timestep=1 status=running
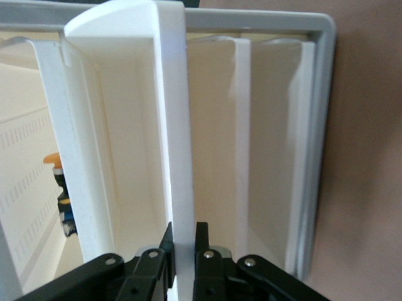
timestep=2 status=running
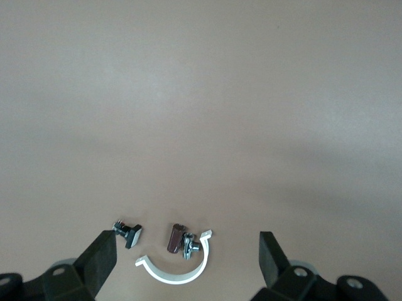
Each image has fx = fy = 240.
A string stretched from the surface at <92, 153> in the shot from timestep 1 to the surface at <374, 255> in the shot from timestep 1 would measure 9.7 in.
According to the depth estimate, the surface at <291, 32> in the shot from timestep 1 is 8.0 in from the camera.
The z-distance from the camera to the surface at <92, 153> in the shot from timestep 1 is 7.7 in.
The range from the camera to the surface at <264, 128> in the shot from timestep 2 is 20.2 in.
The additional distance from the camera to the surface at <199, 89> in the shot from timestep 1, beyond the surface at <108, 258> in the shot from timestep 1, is 5.9 in.
